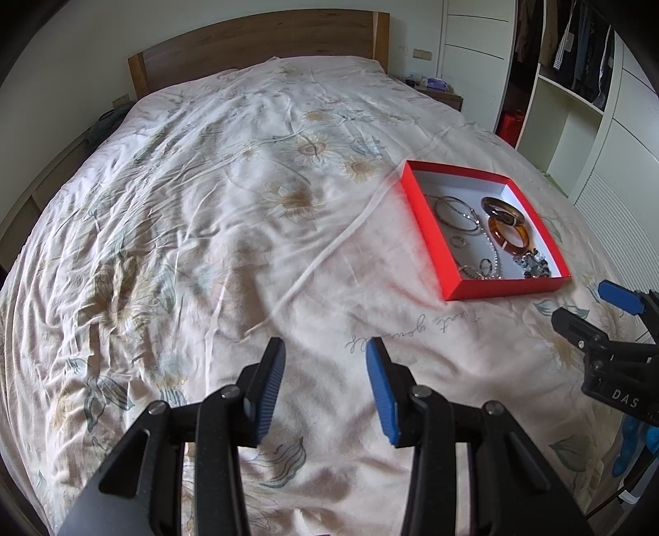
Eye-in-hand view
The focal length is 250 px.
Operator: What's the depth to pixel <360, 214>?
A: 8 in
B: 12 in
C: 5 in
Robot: B
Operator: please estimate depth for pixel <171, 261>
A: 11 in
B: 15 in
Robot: A
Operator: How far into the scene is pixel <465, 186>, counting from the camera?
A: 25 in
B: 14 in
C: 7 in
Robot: B
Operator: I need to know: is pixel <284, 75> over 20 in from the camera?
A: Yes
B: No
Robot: A
